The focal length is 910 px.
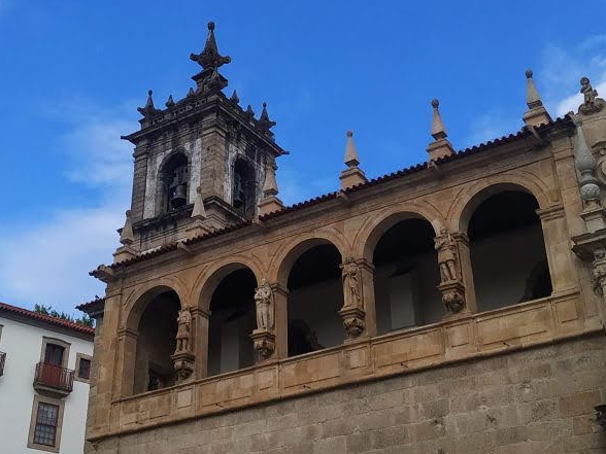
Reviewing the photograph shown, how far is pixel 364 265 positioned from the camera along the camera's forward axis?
17903 mm

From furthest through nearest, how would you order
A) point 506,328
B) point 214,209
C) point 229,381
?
point 214,209
point 229,381
point 506,328

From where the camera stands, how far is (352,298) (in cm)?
1757

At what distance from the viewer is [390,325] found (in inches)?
766

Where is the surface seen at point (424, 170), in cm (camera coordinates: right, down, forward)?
(232, -110, 1756)

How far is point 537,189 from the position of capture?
16337mm

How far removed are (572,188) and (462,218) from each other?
207cm

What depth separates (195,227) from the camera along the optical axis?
107ft

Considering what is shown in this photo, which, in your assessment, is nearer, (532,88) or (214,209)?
(532,88)

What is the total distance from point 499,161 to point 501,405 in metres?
4.53

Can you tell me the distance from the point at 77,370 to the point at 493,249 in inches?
781

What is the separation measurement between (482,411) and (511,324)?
1518mm

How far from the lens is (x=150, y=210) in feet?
119

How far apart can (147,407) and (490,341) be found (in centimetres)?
767

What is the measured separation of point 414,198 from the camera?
17.7 m

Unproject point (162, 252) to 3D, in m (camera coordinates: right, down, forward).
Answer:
(-3.22, 0.58, 20.88)

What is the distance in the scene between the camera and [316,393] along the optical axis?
56.3 feet

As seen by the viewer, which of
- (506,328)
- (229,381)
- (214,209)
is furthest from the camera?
(214,209)

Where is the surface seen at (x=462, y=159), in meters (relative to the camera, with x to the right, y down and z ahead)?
(2.99, -1.29, 17.22)

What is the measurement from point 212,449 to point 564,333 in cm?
723

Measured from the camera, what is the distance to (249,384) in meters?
18.1

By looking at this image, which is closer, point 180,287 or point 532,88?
point 532,88

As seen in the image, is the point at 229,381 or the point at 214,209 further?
the point at 214,209
